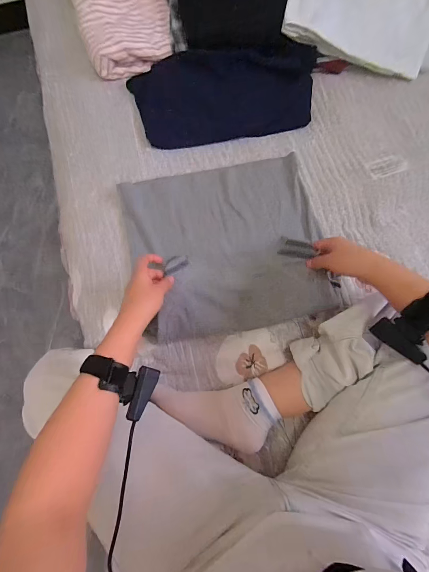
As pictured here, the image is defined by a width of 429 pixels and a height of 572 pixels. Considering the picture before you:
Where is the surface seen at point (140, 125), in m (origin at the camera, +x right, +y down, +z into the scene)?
(-0.161, -0.349, 0.617)

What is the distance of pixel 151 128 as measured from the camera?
61.0 centimetres

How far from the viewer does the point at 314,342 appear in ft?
1.620

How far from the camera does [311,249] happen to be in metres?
0.493

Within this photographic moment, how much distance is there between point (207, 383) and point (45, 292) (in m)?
0.748

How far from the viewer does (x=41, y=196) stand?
3.430 ft

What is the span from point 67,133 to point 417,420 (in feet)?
2.791

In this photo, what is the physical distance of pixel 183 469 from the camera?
17.38 inches

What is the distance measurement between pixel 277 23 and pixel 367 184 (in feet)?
1.220

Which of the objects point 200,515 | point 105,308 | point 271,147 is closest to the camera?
point 200,515

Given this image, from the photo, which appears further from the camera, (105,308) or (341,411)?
(105,308)

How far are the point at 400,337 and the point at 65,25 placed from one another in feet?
3.057

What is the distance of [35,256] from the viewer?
3.325ft

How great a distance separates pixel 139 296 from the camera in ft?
1.392

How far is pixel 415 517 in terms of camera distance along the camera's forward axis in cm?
39.9

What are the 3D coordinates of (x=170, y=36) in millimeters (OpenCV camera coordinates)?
(-97, -546, 623)

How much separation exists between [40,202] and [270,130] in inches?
34.24

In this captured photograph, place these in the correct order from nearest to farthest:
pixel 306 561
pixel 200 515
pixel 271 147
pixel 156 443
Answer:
pixel 306 561 < pixel 200 515 < pixel 156 443 < pixel 271 147

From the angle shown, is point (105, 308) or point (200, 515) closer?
point (200, 515)

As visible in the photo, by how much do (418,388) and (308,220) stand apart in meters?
0.342

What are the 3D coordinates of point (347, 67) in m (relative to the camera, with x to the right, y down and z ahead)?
(0.297, -0.488, 0.635)

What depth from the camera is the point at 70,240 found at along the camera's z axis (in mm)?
603

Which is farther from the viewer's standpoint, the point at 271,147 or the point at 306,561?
the point at 271,147
